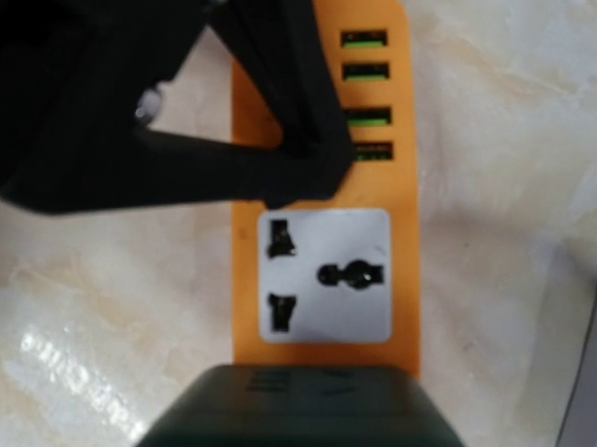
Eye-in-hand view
The spot at pixel (593,411) or the spot at pixel (29,348), which one's closer? -> The spot at pixel (593,411)
Given the spot at pixel (408,85) and the spot at pixel (127,268), return the one closer to the camera. -> The spot at pixel (408,85)
Could you work out the distance between the spot at pixel (593,411) and the spot at pixel (340,327)? -> ~7.9 centimetres
Camera-to-spot at pixel (306,12) range? -> ~9.0 centimetres
Need depth of the spot at pixel (144,311) from the camera. -> ~16.5 centimetres
Let me check the distance from the spot at pixel (144,311) to the spot at pixel (127,268). -> ~1.5 centimetres
